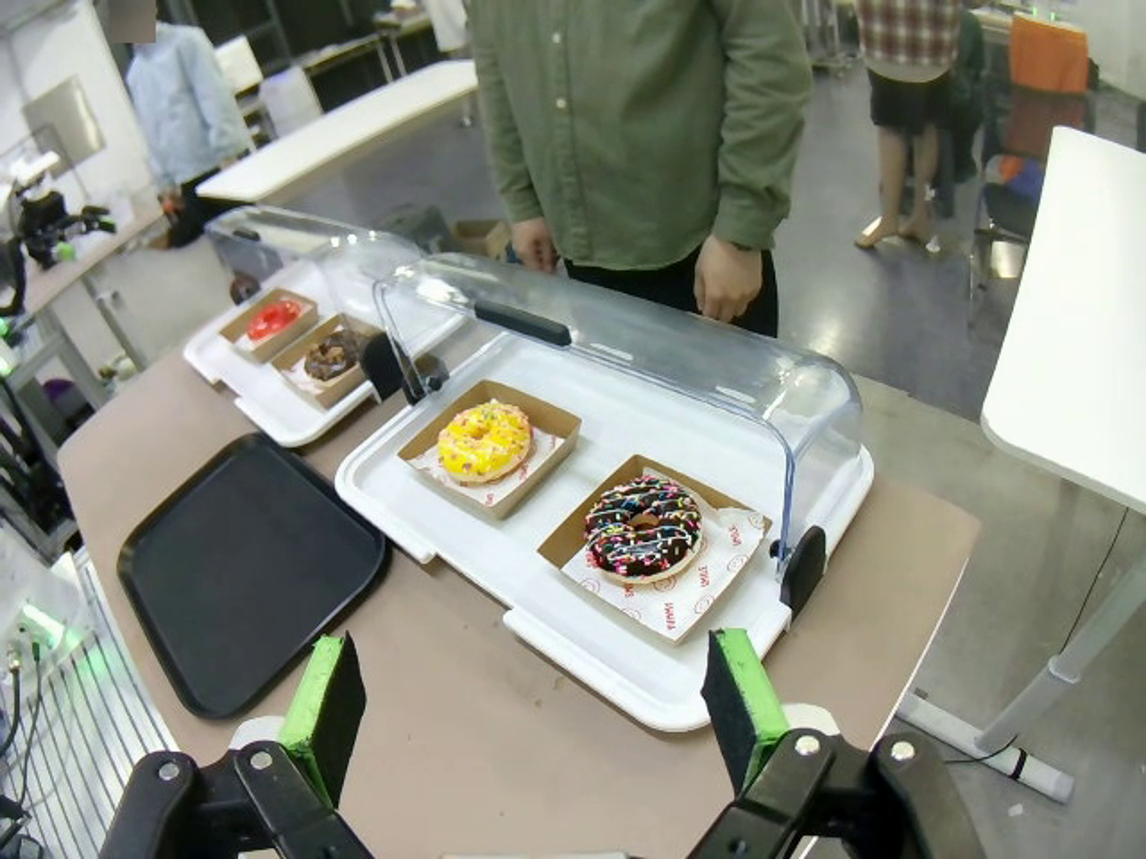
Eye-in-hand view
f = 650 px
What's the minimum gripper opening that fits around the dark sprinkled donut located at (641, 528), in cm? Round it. roughly 9cm
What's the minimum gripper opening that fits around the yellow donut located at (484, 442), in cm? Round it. roughly 9cm
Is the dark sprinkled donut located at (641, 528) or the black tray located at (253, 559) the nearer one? Pretty sure it's the dark sprinkled donut.
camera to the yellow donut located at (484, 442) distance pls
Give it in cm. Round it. Depth: 61cm.
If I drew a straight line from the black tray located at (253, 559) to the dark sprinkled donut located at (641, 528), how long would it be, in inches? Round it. Roughly 16in in a straight line.
